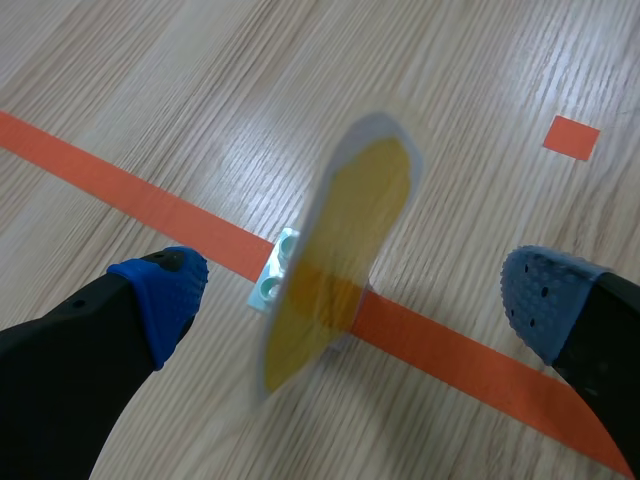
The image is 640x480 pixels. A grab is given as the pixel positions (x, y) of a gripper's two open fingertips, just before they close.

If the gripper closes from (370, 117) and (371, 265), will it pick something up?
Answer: No

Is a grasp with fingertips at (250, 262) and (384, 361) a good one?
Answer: Yes

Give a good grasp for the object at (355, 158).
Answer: [[282, 239], [381, 300]]

